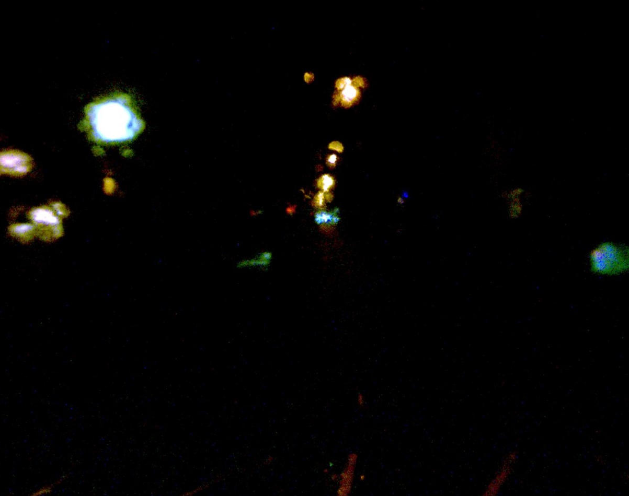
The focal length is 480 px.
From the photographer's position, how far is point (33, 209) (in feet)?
32.1

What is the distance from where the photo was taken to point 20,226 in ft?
26.4

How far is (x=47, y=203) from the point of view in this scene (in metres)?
9.93

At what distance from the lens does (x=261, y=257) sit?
1343 cm

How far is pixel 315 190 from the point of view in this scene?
5778cm

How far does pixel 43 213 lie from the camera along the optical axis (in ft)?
32.5

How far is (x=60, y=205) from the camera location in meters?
10.1

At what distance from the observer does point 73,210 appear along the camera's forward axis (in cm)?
1045

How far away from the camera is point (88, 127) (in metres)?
10.6
